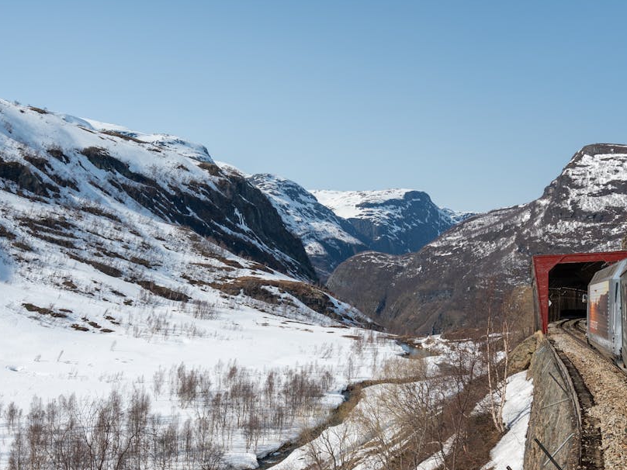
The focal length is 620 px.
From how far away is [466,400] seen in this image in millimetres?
27189

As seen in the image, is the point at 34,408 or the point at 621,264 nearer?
the point at 621,264

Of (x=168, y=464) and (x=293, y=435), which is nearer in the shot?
(x=168, y=464)

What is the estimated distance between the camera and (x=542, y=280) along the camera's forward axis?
35.7 metres

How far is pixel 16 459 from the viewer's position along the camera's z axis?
43.4m

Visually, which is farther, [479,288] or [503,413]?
[479,288]

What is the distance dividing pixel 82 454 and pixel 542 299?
1088 inches

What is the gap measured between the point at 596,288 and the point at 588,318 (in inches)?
236

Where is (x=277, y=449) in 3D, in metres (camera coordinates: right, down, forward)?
(-3.12, 18.84, 53.97)

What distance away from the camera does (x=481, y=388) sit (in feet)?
113

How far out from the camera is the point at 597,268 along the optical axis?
1476 inches

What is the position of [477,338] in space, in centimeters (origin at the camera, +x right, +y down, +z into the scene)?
(953, 601, 3529)

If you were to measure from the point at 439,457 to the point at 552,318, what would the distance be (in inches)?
761

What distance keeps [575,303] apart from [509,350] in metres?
7.41

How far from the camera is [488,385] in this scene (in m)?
32.9

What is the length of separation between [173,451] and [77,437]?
908cm

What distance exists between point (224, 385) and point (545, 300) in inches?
1651

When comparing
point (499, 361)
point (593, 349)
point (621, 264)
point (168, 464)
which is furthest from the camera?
point (168, 464)

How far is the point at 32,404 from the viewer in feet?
185

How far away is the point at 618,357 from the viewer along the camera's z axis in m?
18.5

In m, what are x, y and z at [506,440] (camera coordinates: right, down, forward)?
(8.56, 9.14, 26.86)

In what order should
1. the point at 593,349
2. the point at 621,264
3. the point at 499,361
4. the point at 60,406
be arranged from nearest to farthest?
the point at 621,264 → the point at 593,349 → the point at 499,361 → the point at 60,406

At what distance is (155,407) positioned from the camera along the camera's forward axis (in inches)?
2354
